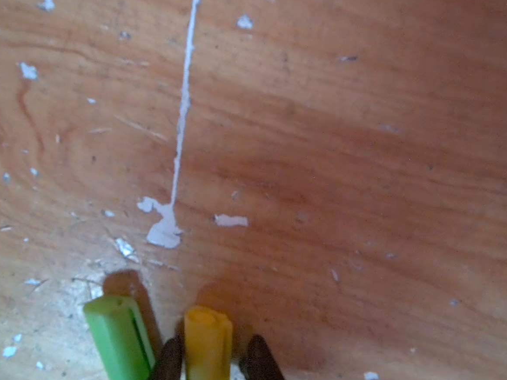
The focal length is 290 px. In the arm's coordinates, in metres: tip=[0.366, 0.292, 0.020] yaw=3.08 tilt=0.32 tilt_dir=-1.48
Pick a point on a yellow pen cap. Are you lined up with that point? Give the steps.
Yellow pen cap: at (207, 367)
Where the gripper would land: (211, 352)
Gap right in the picture ~ -0.001 m
Gap up in the picture ~ 0.001 m
Picture right, in the arm's axes = (cos(yaw), sin(yaw)) = (cos(3.08), sin(3.08)) = (-0.998, 0.062)
Picture up, in the arm's axes = (-sin(yaw), cos(yaw)) = (-0.062, -0.998)
Move = gap right * picture right + gap up * picture up = -0.001 * (-0.998, 0.062) + 0.001 * (-0.062, -0.998) = (0.001, -0.001) m
Target = tip + move = (0.366, 0.292) + (0.001, -0.001) = (0.367, 0.291) m
Distance to move = sqrt(0.001**2 + (-0.001)**2) = 0.001 m
Lined up (within 0.02 m)? 0.001 < 0.02, so yes
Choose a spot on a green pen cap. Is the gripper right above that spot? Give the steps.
Green pen cap: at (119, 349)
Where the gripper would land: (211, 352)
Gap right in the picture ~ -0.027 m
Gap up in the picture ~ 0.005 m
Picture right, in the arm's axes = (cos(yaw), sin(yaw)) = (cos(3.08), sin(3.08)) = (-0.998, 0.062)
Picture up, in the arm's axes = (-sin(yaw), cos(yaw)) = (-0.062, -0.998)
Move = gap right * picture right + gap up * picture up = -0.027 * (-0.998, 0.062) + 0.005 * (-0.062, -0.998) = (0.027, -0.007) m
Target = tip + move = (0.366, 0.292) + (0.027, -0.007) = (0.393, 0.285) m
Distance to move = sqrt(0.027**2 + (-0.007)**2) = 0.028 m
Lined up (within 0.02 m)? 0.028 >= 0.02, so no
